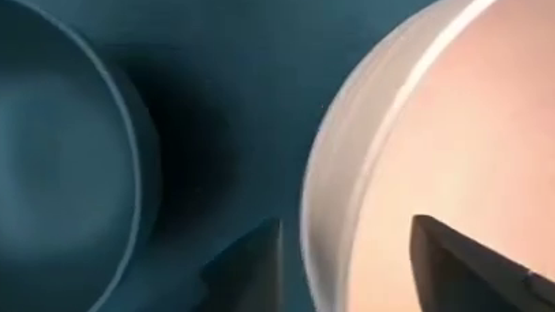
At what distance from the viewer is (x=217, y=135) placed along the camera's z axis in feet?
0.78

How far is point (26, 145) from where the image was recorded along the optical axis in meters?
0.24

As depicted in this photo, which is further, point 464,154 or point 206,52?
point 206,52

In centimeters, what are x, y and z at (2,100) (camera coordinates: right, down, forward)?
(-14.2, -2.9, 23.4)

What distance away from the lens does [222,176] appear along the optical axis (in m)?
0.24

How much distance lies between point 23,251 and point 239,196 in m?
0.11

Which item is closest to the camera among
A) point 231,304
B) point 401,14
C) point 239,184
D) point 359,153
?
point 231,304

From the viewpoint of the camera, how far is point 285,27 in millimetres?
223

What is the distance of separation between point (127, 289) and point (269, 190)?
0.10m

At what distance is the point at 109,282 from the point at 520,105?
0.17 metres

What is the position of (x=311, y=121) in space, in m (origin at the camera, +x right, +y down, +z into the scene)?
(0.018, -0.018, 0.226)

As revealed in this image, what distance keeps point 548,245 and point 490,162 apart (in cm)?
3.5

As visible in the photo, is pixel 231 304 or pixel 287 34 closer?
pixel 231 304

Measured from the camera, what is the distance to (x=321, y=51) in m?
0.22

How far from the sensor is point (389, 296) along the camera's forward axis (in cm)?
13.7

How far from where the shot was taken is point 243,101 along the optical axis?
0.761 ft

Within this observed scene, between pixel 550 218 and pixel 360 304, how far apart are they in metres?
0.08

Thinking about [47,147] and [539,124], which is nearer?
[539,124]

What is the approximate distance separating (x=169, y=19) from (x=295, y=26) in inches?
2.63

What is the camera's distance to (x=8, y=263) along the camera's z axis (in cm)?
22.3

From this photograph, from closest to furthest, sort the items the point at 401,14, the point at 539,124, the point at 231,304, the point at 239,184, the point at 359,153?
the point at 231,304, the point at 359,153, the point at 539,124, the point at 401,14, the point at 239,184

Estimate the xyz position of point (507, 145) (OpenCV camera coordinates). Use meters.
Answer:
(0.081, -0.004, 0.148)

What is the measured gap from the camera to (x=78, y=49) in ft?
0.65
